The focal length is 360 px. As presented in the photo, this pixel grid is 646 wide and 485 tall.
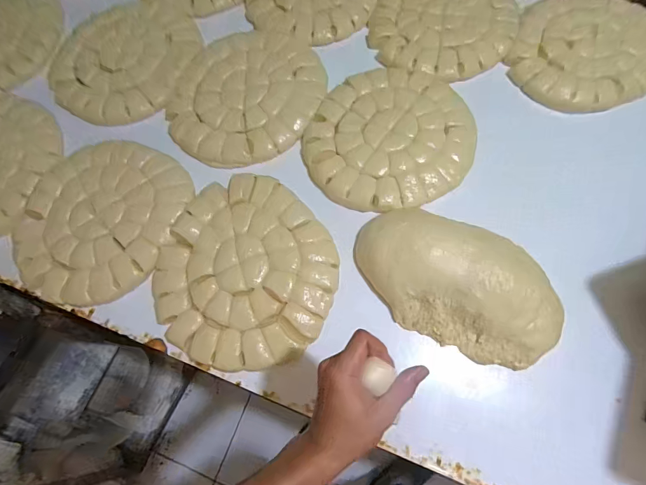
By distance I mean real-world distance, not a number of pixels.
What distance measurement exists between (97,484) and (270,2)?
1.432 meters

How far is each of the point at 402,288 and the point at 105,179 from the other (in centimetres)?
55.8

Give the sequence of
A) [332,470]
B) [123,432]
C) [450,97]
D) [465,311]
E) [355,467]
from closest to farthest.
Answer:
[332,470], [465,311], [450,97], [355,467], [123,432]

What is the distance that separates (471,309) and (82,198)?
694 mm

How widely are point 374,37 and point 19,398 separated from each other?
1.278 metres

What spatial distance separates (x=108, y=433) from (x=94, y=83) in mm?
1154

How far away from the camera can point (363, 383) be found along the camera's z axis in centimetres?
34.9

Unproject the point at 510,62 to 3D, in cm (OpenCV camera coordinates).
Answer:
(38.0, -36.4, 73.6)

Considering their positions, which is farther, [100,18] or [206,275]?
[100,18]

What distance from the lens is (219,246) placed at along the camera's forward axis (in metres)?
0.622

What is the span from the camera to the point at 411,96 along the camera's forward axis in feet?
2.318

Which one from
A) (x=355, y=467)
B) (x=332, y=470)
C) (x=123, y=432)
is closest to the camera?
(x=332, y=470)

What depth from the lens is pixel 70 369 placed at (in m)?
1.036

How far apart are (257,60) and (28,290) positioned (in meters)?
0.597

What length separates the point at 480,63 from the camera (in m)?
0.737

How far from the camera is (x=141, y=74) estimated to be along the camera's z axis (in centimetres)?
73.5

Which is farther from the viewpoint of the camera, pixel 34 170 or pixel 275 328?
pixel 34 170

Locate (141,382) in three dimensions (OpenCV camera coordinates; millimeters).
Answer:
(-657, 505, 1314)

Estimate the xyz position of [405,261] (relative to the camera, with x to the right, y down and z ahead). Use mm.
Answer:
(131, 31, 579)

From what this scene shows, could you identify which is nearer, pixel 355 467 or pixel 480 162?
pixel 480 162

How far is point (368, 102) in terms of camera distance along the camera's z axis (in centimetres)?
70.7

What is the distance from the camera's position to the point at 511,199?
0.703 m

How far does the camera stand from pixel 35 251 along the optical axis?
0.615 m
